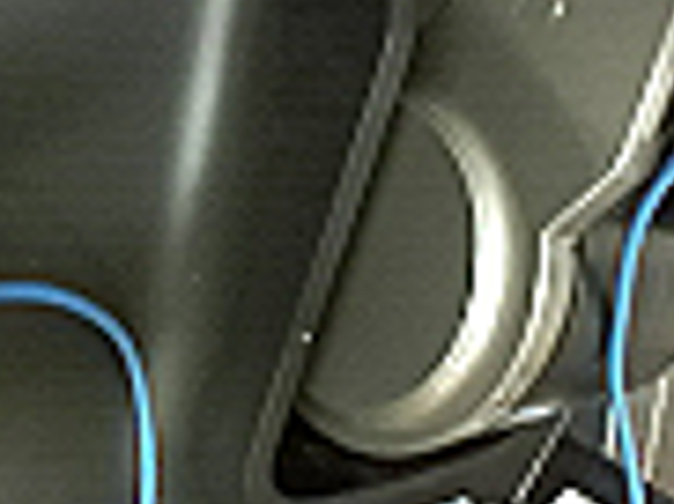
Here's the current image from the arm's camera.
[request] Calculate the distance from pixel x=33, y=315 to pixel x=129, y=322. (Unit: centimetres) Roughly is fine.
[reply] 3 centimetres
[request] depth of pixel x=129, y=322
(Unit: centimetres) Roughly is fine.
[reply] 20 centimetres
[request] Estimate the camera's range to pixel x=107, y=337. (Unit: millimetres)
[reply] 197 millimetres
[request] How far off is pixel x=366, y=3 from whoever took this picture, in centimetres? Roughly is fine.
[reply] 19 centimetres
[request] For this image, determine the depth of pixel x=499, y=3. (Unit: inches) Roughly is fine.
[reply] 8 inches
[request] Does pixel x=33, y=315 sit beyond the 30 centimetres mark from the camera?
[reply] no
